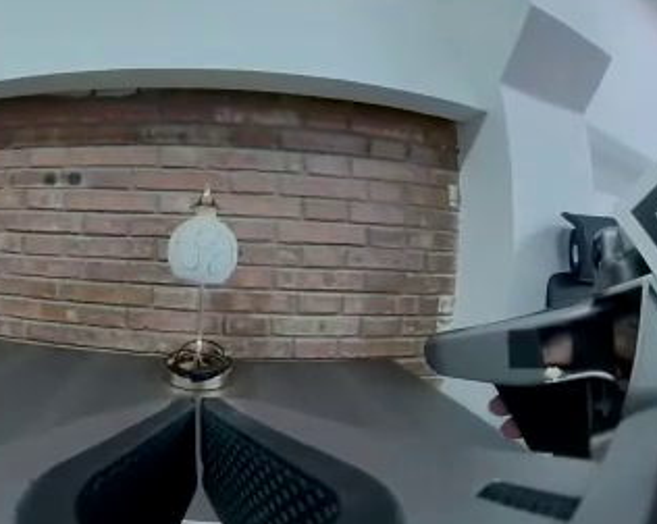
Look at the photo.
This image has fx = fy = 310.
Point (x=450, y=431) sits 55 cm from the camera.
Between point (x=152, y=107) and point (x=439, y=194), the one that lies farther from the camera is point (x=439, y=194).
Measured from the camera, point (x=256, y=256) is 76 cm away.
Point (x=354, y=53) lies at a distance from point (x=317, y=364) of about 75 cm.
